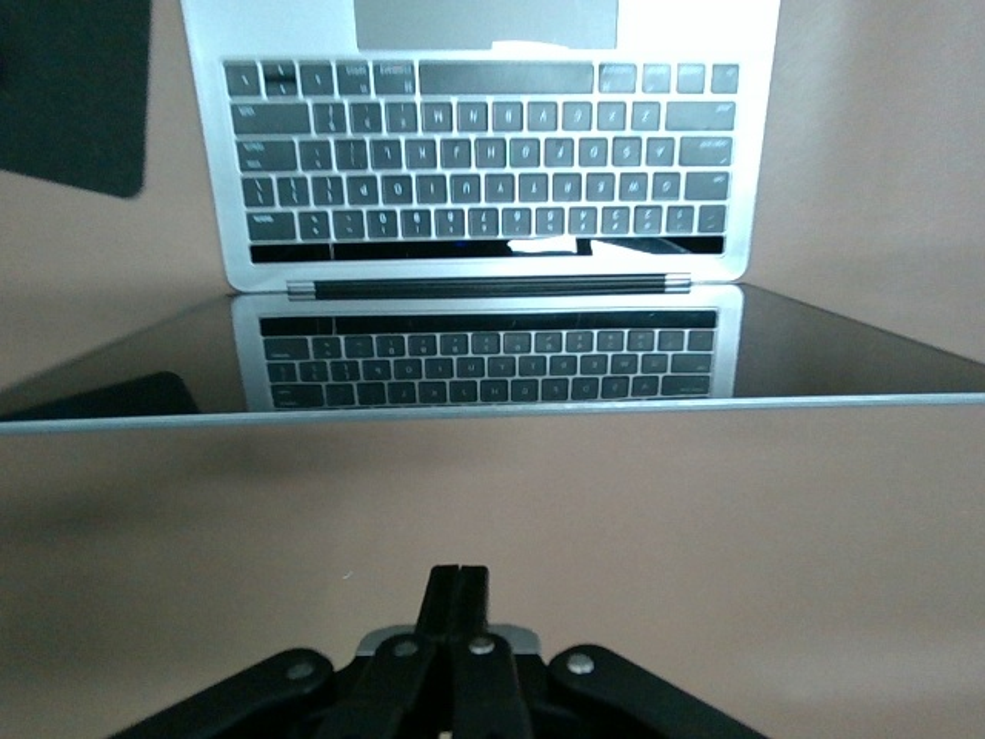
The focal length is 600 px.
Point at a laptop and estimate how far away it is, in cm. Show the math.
Pixel: (487, 203)
Opposite edges: (216, 205), (753, 205)
Size in pixels = 753 − 216 = 537 px
Physical size ≈ 30.3 cm
Depth = focal length × physical size / size in pixels = 600 × 30.3 / 537 = 33.9 cm
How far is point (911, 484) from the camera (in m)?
0.415
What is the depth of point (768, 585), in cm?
43.6
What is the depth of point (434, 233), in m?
0.337
